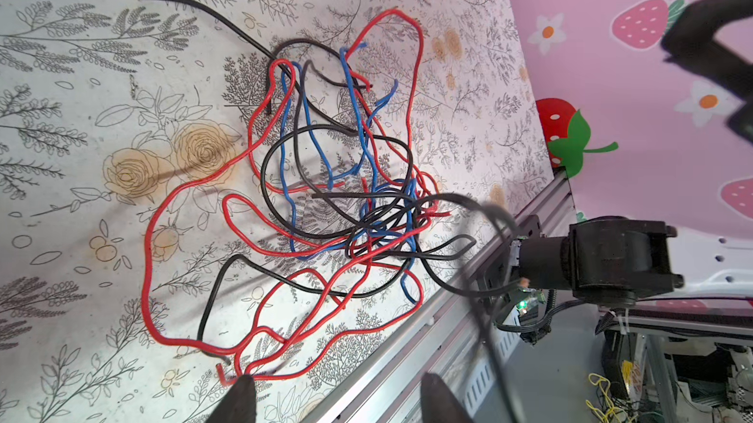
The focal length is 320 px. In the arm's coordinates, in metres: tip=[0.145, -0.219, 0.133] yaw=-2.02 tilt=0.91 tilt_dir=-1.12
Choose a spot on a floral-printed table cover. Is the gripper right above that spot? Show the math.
Floral-printed table cover: pixel (73, 97)
Spot straight below the gripper: (338, 393)
Gap right in the picture ≈ -0.074 m
Gap up in the picture ≈ 0.116 m
Picture right, in the arm's axes = (cos(yaw), sin(yaw)) = (cos(-2.02), sin(-2.02)) = (-0.434, -0.901)
Picture up, in the arm's axes = (-sin(yaw), cos(yaw)) = (0.901, -0.434)
Move = gap right * picture right + gap up * picture up = -0.074 * (-0.434, -0.901) + 0.116 * (0.901, -0.434) = (0.137, 0.016) m
New position = tip + move = (0.145, -0.219) + (0.137, 0.016) = (0.282, -0.203) m
Length of the move = sqrt(0.137^2 + 0.016^2) = 0.138 m
Lined up (within 0.02 m)? 0.138 >= 0.02, so no
